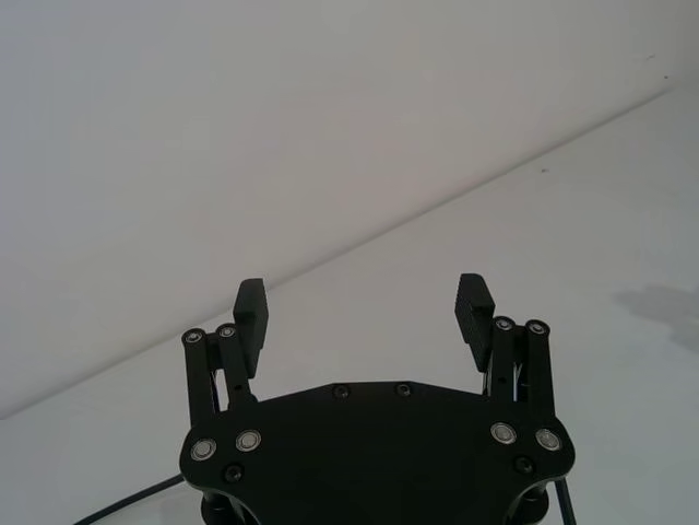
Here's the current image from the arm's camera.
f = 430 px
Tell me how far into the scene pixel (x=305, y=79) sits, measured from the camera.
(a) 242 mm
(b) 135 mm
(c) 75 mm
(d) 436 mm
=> (d) 436 mm
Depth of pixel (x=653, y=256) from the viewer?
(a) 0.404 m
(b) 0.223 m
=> (a) 0.404 m
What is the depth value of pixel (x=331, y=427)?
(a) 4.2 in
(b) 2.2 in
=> (a) 4.2 in
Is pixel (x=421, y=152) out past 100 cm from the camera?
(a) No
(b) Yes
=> (a) No
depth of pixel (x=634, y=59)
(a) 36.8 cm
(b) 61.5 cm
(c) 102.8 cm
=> (b) 61.5 cm
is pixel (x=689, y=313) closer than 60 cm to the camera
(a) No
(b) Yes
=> (b) Yes
